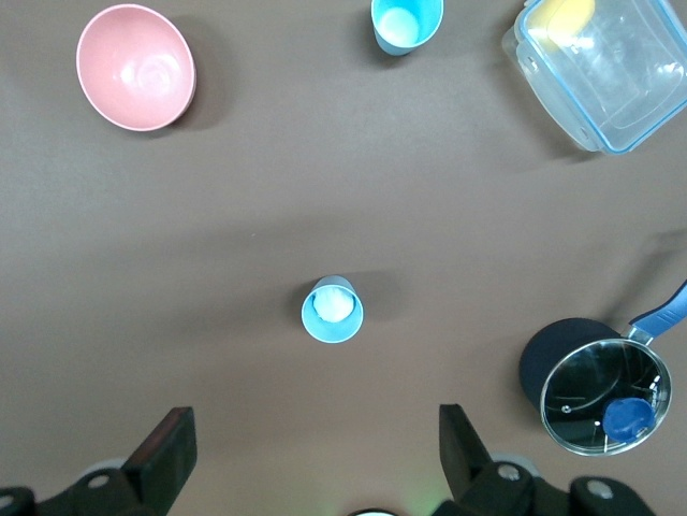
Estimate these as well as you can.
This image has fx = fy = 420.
How far away from the viewer does the paler cup near 332,309 sit?
A: 1233 mm B: 264 mm C: 2664 mm D: 571 mm
Answer: D
How far from the camera would you say pixel 271,108 is?
A: 4011 mm B: 1049 mm C: 2051 mm D: 537 mm
Answer: D
Estimate the camera's range to pixel 497,352.
A: 130 mm B: 282 mm C: 1342 mm D: 616 mm
Answer: D
What's the distance to pixel 277,44 from the camera position?
A: 68 mm B: 134 mm C: 264 mm D: 519 mm
Answer: D
